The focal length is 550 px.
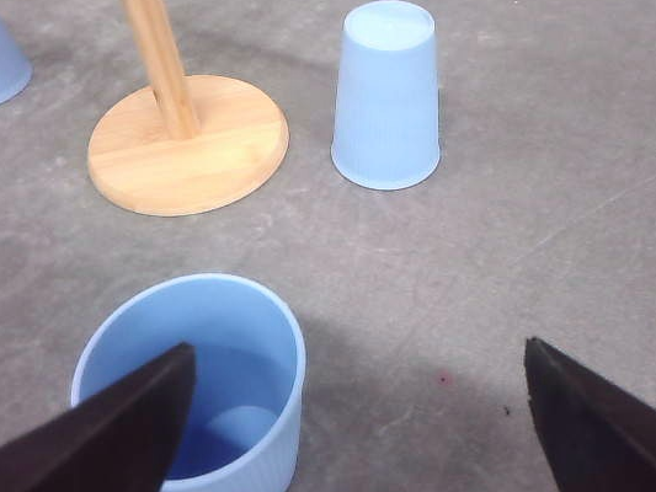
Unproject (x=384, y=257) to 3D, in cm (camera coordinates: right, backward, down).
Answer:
(3.7, -36.4, 0.8)

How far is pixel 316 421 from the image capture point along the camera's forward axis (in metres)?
0.302

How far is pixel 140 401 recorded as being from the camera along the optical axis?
100mm

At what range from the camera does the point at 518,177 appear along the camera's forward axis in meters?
0.402

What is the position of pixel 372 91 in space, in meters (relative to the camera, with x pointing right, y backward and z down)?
(0.028, -0.347, -0.098)

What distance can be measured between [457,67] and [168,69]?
0.251m

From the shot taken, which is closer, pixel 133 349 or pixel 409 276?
pixel 133 349

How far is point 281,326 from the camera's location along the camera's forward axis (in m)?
0.226

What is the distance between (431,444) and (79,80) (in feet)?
1.391

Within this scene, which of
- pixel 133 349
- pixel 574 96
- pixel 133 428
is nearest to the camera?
pixel 133 428

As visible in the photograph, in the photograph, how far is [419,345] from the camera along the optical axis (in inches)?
12.80

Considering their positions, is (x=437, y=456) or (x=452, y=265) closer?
(x=437, y=456)

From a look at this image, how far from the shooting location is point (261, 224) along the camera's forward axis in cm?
38.8

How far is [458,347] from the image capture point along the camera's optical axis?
322 mm

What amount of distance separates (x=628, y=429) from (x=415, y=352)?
9.46 inches

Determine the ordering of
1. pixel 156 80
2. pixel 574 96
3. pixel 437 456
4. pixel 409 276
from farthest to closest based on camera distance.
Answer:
pixel 574 96, pixel 156 80, pixel 409 276, pixel 437 456

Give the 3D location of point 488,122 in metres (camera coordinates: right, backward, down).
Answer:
(0.129, -0.441, -0.100)

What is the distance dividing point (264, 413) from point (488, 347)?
132mm

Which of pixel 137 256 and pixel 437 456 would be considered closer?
pixel 437 456

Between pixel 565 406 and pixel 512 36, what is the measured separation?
48.6 cm

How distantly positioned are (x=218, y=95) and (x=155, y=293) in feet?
0.889

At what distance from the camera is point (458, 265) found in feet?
1.173

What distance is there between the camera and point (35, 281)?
0.369 metres
